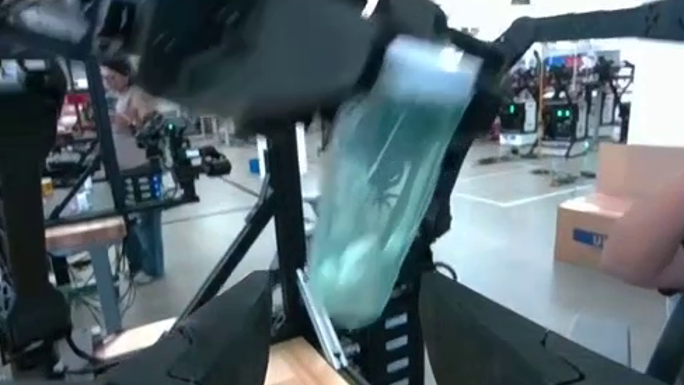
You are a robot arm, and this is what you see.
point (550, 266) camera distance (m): 2.933
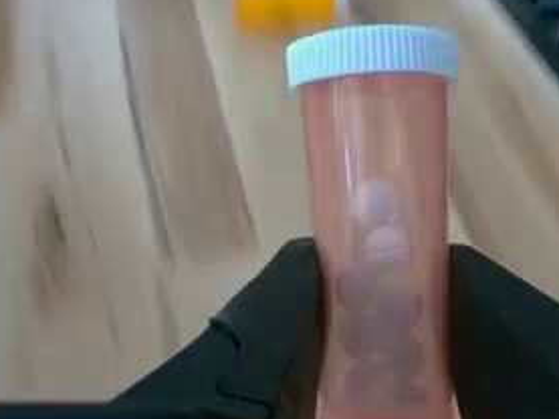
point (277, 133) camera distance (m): 0.314
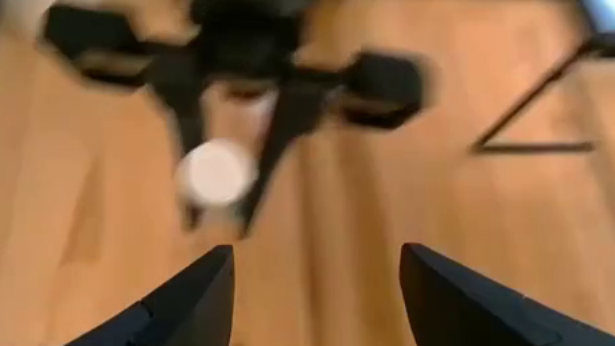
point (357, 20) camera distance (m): 0.548
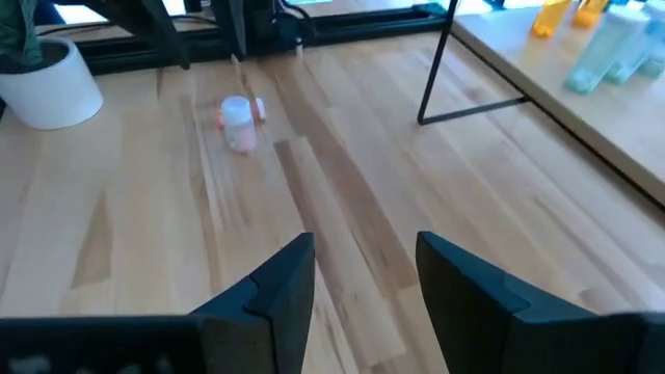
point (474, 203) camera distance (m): 0.388
